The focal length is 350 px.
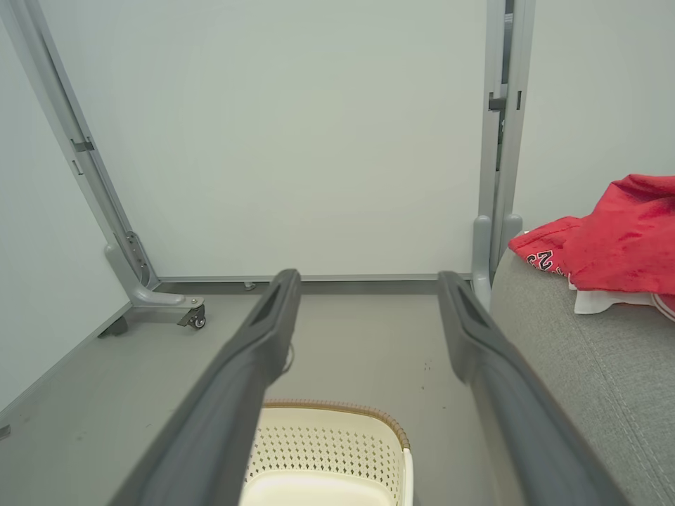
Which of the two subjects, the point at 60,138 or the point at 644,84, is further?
the point at 60,138

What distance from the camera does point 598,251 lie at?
300 millimetres

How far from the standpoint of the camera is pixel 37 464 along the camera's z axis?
0.659 metres

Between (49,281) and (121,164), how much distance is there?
33.8cm

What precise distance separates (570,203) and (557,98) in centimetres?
22.7

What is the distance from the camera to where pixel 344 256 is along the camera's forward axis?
914mm

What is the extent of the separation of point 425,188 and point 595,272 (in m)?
0.515

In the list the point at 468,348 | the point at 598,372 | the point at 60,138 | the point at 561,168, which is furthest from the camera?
the point at 60,138

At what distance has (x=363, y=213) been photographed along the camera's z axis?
2.766ft

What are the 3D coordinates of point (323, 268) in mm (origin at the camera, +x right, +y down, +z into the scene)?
(-39, 43, 945)

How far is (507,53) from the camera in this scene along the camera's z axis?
0.638 metres

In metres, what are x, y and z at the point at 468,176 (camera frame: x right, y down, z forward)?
(0.289, -0.168, 0.750)

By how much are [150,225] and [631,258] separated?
1.063m

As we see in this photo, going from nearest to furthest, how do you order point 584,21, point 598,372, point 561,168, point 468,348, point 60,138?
point 468,348 < point 598,372 < point 584,21 < point 561,168 < point 60,138

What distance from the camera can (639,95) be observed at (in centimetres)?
60.5

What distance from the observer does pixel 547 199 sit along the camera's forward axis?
0.732 meters

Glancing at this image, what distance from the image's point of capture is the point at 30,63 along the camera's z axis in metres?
0.718

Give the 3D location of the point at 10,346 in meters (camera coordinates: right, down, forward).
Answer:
(-0.653, 0.186, 0.691)

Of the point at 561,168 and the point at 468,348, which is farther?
the point at 561,168

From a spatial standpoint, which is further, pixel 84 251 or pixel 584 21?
pixel 84 251

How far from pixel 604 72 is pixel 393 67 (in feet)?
1.296

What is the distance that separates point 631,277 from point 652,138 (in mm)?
575

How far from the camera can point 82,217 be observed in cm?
83.6
